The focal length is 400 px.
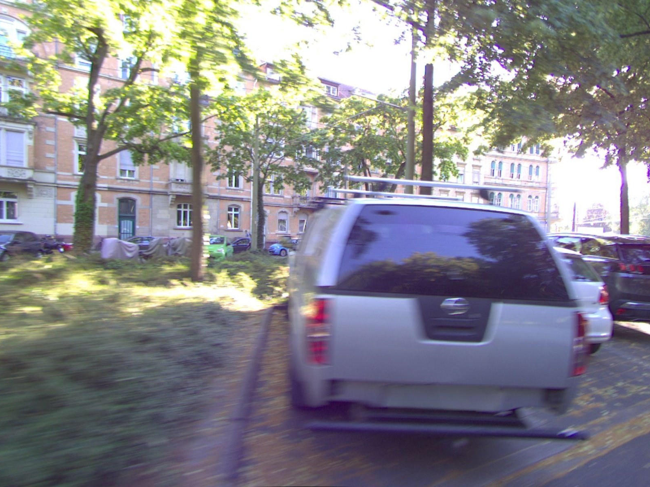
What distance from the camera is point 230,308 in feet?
19.3

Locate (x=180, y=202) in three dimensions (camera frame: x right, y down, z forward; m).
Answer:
(-12.42, -3.41, 33.94)

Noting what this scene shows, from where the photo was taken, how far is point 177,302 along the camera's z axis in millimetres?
4983

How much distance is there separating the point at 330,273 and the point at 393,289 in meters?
0.37

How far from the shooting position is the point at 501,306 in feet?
7.97

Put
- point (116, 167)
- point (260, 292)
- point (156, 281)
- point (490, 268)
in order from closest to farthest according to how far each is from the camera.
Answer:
1. point (490, 268)
2. point (156, 281)
3. point (260, 292)
4. point (116, 167)

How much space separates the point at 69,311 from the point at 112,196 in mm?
29973

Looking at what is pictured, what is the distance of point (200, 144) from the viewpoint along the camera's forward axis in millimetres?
7401

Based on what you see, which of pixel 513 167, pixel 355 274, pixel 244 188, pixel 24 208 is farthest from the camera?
pixel 513 167

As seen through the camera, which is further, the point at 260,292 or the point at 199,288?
the point at 260,292

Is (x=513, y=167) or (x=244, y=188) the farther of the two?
(x=513, y=167)

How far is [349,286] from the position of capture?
2.32m

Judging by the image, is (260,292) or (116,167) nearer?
(260,292)

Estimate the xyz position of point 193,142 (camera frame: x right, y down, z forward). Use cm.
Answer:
(-235, -175, 708)

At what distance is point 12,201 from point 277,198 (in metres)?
21.1

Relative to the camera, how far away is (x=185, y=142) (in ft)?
24.2

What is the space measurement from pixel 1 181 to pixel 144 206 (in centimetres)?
937

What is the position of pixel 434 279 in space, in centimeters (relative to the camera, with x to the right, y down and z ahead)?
(65, 21, 241)

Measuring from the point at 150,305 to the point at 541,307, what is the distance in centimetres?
429

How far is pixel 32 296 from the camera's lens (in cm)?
539

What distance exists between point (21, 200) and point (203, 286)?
2825cm

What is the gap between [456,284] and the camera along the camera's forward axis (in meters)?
2.37

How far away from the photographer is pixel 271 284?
319 inches
